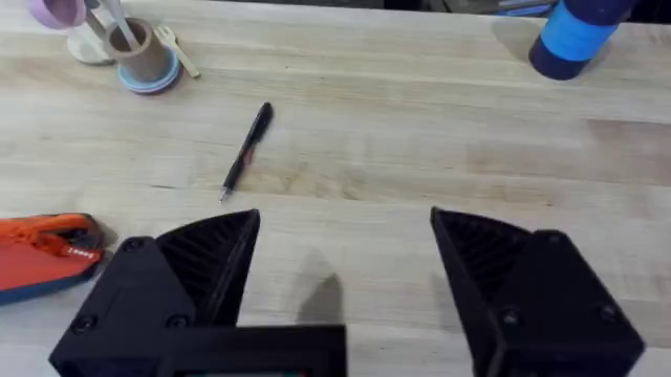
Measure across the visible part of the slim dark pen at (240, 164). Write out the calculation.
Actual size: about 13.7 cm
Edge pixels: (222, 201), (270, 105)
Size in pixels = sqrt((270 - 222)^2 + (201 - 105)^2) = 107 px
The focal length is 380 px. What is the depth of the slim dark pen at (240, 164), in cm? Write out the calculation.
Depth = focal length * actual size / size in pixels = 380 * 13.7 / 107 = 48.7 cm
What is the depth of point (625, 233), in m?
0.433
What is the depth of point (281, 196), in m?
0.453
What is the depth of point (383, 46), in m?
0.551
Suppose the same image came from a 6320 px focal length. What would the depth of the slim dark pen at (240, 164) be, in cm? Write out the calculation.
Depth = focal length * actual size / size in pixels = 6320 * 13.7 / 107 = 809.2 cm
